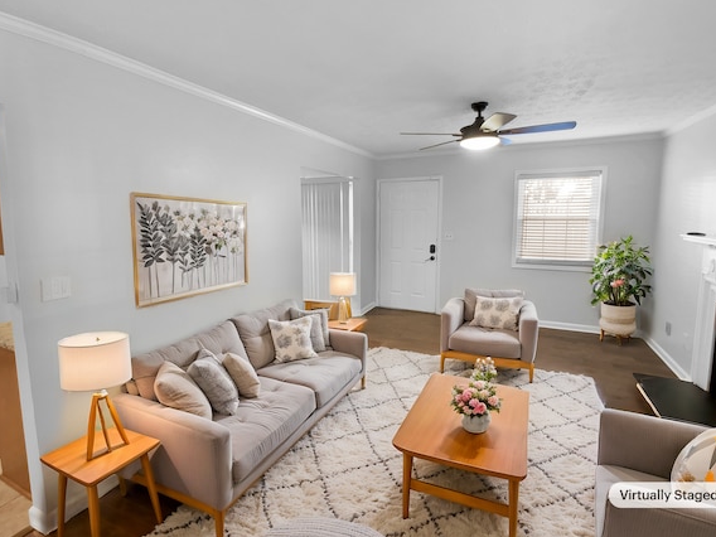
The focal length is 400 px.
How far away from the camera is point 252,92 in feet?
10.5

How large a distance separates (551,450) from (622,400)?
4.19 feet

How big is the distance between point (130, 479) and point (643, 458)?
275 centimetres

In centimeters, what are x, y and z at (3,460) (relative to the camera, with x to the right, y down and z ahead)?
(-226, 123, 250)

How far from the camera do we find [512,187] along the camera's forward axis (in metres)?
5.94

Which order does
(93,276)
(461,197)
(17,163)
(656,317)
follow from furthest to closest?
1. (461,197)
2. (656,317)
3. (93,276)
4. (17,163)

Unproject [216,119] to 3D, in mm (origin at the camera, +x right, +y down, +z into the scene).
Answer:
(-1146, -1202, 3260)

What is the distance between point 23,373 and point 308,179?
458cm

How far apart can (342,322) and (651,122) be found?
13.2 ft

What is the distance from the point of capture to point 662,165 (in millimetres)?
5156

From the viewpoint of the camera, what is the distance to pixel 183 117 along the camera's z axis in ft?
9.69

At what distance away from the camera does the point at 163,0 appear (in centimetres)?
185

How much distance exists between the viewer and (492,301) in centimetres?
442

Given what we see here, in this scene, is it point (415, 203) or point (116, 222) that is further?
point (415, 203)

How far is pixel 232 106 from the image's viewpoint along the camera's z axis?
3402 millimetres

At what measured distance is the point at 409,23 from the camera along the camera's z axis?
2.11 m

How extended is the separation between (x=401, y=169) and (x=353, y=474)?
506 centimetres

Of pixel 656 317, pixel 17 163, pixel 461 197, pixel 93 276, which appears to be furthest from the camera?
pixel 461 197

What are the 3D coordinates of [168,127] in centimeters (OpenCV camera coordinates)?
(-134, -99, 284)

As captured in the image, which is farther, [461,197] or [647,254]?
[461,197]

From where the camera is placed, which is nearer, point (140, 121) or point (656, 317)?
point (140, 121)

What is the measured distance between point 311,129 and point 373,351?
8.77ft

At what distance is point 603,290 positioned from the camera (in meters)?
5.21
